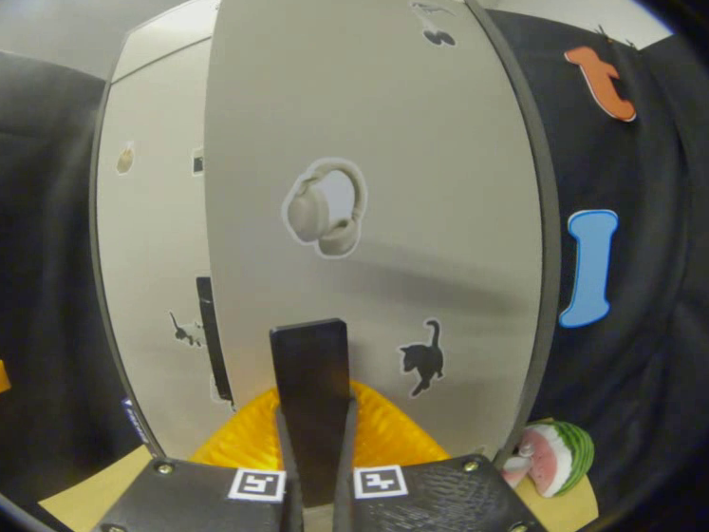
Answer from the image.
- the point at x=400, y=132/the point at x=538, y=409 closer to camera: point at x=400, y=132
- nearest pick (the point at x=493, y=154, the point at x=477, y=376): point at x=493, y=154
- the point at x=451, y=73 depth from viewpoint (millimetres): 160
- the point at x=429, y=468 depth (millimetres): 73
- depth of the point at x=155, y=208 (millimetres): 230
